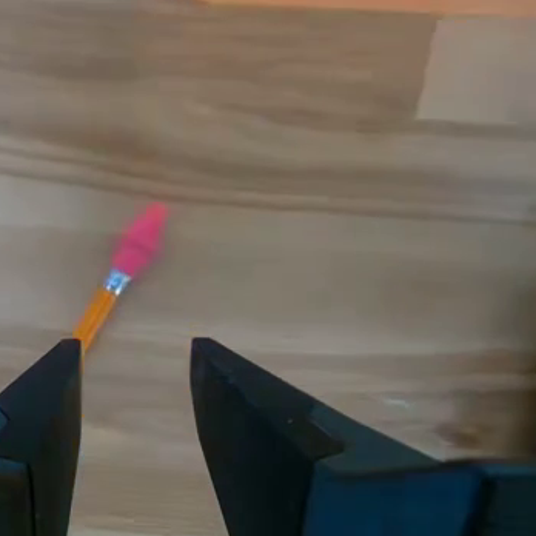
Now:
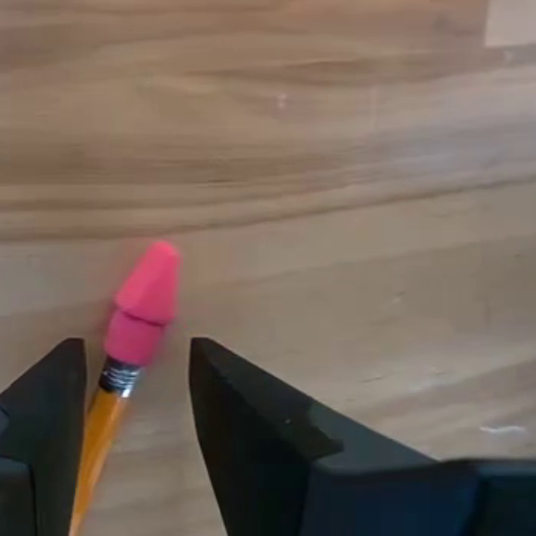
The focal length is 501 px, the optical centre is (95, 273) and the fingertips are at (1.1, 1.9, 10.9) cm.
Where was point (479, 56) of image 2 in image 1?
[406, 123]
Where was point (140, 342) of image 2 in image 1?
[134, 261]
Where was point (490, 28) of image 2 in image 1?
[420, 107]
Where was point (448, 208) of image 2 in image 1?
[376, 225]
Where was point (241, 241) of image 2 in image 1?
[216, 214]
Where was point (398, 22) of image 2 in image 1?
[350, 91]
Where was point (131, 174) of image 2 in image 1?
[153, 157]
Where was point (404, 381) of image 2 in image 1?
[314, 345]
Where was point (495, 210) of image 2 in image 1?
[410, 234]
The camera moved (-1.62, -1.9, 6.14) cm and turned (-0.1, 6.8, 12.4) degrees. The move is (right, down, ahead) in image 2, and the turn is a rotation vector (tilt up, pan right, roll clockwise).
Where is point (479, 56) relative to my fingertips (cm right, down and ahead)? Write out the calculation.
Match in image 1: (406, 123)
Lens distortion: small
With the camera's turn undone = (406, 123) rotated by (0.1, -6.8, -12.4) degrees = (293, 77)
Shift in x = 293 - 479 = -186 px
Pixels from centre = 293 - 95 = 198 px
Depth = (focal length * move right - pixels from centre * move ahead) / shift = (501 * (-1.62) - 198 * 6.14) / (-186) = (-811.62 - 1215.72) / (-186) = -2027.34 / (-186) = 10.9 cm
Right of the camera ≈ 8.5 cm
Down from the camera ≈ -4.8 cm
From the fingertips = (right, down, depth) - fingertips = (8.5, -4.8, 10.9) - (1.1, 1.9, 10.9) = (7.4, -6.7, 0.0) cm
Between the fingers? no
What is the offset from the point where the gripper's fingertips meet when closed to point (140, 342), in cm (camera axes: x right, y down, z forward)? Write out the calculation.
Match in image 1: (134, 261)
Lens distortion: small
With the camera's turn undone = (134, 261) rotated by (0.1, -6.8, -12.4) degrees = (71, 258)
Shift in y = 258 - 342 = -84 px
Pixels from centre = 258 - 273 = -15 px
Depth = (focal length * move down - pixels from centre * move ahead) / shift = (501 * (-1.9) - (-15) * 6.14) / (-84) = (-951.9 - (-92.1)) / (-84) = -859.8 / (-84) = 10.2 cm
Right of the camera = (x - centre x) * depth / focal length = (140 - 95) * 10.2 / 501 = 0.9 cm
Down from the camera = (y - centre y) * depth / focal length = (342 - 273) * 10.2 / 501 = 1.4 cm
From the fingertips = (right, down, depth) - fingertips = (0.9, 1.4, 10.2) - (1.1, 1.9, 10.9) = (-0.2, -0.5, -0.7) cm
Between the fingers? yes
